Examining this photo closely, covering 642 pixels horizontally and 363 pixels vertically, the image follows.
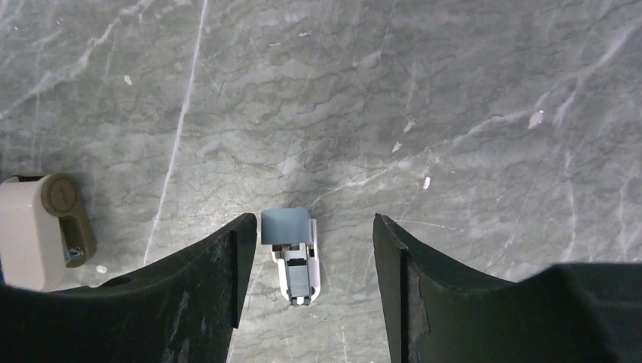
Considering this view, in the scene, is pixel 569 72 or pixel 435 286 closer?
pixel 435 286

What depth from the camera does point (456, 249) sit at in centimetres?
22.8

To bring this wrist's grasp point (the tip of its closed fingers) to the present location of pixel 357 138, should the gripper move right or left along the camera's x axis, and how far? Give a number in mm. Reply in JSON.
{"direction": "right", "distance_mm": 24}

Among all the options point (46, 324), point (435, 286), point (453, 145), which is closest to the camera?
point (46, 324)

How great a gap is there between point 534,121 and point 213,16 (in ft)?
0.647

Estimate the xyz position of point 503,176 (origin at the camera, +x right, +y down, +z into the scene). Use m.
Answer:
(0.114, -0.002, 0.211)

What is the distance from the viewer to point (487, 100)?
19.5 centimetres

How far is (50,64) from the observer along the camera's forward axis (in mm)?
182

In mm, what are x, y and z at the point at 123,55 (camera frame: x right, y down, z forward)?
(-114, -69, 181)

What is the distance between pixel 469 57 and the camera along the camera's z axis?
0.615 ft

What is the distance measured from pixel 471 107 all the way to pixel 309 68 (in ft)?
0.326

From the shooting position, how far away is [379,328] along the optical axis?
247mm

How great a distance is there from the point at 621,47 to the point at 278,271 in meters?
0.252

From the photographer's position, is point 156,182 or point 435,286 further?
point 156,182

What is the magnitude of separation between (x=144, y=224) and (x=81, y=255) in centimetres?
4.4

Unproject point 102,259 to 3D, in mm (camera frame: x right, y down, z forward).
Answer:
(-153, 54, 222)

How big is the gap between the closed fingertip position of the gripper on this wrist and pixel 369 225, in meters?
0.079

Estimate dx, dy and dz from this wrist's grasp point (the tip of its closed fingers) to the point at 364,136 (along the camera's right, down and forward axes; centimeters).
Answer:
(2.9, -4.5, 5.1)

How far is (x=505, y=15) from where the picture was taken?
18.1cm

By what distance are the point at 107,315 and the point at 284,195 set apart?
16.2 cm

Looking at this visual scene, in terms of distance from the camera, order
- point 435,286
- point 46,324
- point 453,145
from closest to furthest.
1. point 46,324
2. point 435,286
3. point 453,145

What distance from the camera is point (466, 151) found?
20.5 cm

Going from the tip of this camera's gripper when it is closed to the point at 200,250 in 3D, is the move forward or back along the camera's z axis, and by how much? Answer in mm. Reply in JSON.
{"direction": "back", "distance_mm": 52}

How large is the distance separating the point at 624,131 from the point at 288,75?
212mm

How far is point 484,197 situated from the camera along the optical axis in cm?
21.5

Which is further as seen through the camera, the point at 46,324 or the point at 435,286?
the point at 435,286

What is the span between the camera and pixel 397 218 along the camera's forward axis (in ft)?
0.717
